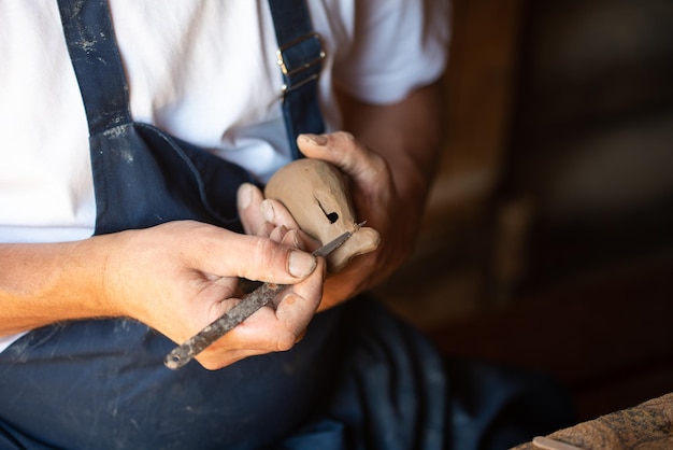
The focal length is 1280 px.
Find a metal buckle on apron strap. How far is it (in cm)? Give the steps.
Pixel: (300, 61)
Edges: (282, 98), (315, 32)
Size in the image = sqrt((315 - 282)^2 + (98 - 32)^2) = 74 px
True size ≈ 4.6 cm
Distance = focal length * true size / size in the image = 1280 * 4.6 / 74 = 79.6 cm
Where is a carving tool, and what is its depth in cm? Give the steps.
Pixel: (239, 312)
Edges: (166, 366), (363, 222)
Size in the image = sqrt((363 - 166)^2 + (366 - 222)^2) = 244 px
True size ≈ 12.8 cm
Distance = focal length * true size / size in the image = 1280 * 12.8 / 244 = 67.1 cm
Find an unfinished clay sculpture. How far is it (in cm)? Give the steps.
Pixel: (321, 207)
Edges: (285, 166), (362, 253)
Size in the image = sqrt((362 - 285)^2 + (253 - 166)^2) = 116 px
True size ≈ 6.7 cm
Distance = focal length * true size / size in the image = 1280 * 6.7 / 116 = 73.9 cm
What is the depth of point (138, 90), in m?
0.73
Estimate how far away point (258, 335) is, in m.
0.68
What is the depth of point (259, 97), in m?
0.79
